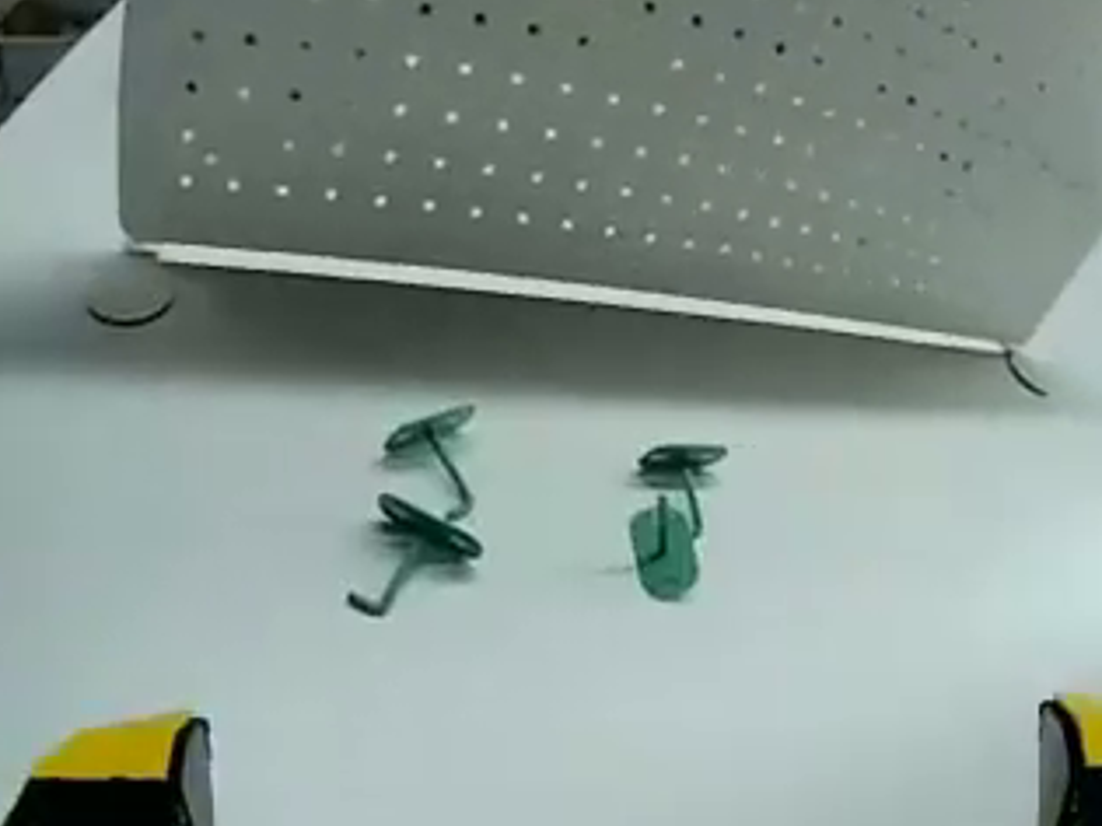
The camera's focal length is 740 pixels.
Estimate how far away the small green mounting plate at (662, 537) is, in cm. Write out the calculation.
True size ≈ 4.1 cm
Edge pixels: (656, 506), (674, 599)
Size in pixels = √((674 - 656)² + (599 - 506)²) = 95 px
Depth = focal length · true size / size in pixels = 740 · 4.1 / 95 = 31.9 cm
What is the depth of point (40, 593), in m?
0.194
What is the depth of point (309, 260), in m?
0.378
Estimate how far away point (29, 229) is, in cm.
31.5
